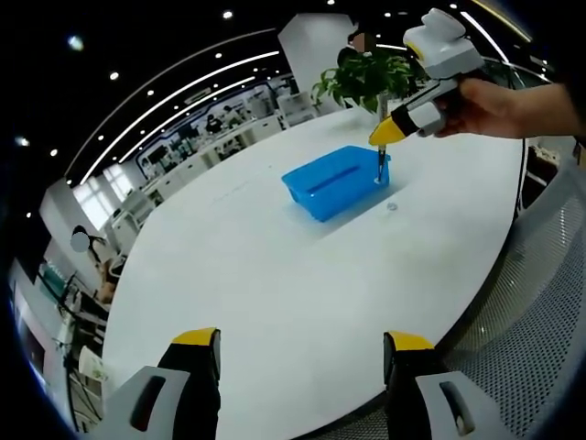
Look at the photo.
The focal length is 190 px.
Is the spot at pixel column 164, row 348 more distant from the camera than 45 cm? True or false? False.
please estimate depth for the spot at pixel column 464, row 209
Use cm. 21.5 cm.
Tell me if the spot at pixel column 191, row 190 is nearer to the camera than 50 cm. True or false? False.
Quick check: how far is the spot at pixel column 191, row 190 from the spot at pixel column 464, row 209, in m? 0.954 m.
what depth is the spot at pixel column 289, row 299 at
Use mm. 216 mm.
